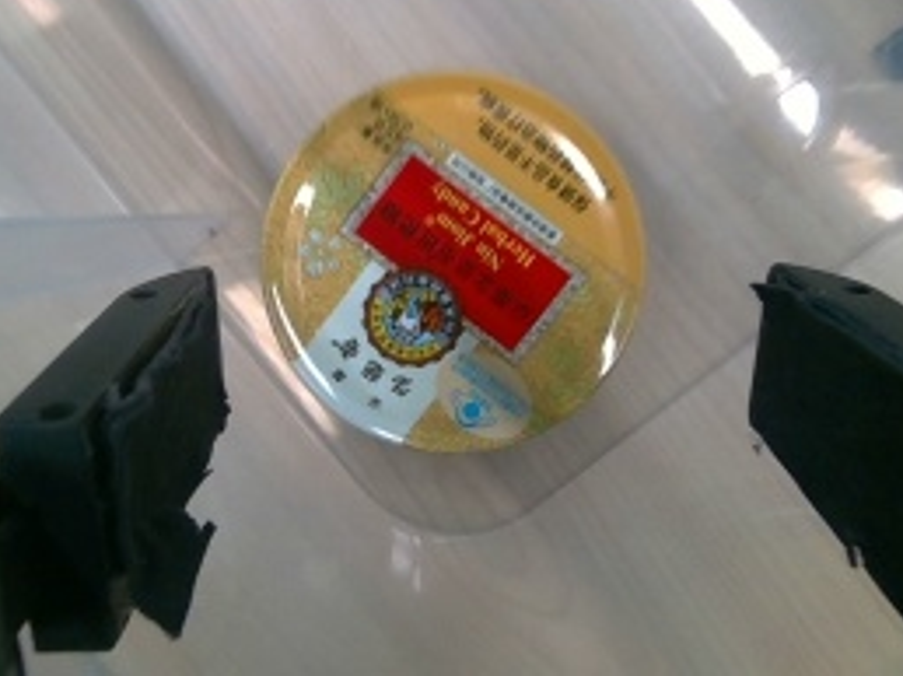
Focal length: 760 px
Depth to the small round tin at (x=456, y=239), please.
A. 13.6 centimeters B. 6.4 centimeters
A.
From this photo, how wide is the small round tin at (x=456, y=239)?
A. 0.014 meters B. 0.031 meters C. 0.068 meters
C.
